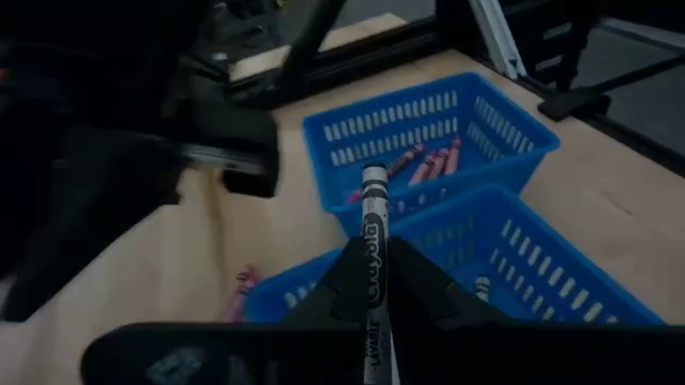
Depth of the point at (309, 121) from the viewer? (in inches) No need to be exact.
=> 11 inches
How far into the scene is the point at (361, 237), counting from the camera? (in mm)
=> 102 millimeters
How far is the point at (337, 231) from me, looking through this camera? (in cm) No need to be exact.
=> 26 centimeters
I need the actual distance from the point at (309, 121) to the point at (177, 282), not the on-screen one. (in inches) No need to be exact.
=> 6 inches
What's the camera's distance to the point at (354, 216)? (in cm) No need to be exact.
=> 21 centimeters
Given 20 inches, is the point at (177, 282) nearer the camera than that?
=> yes
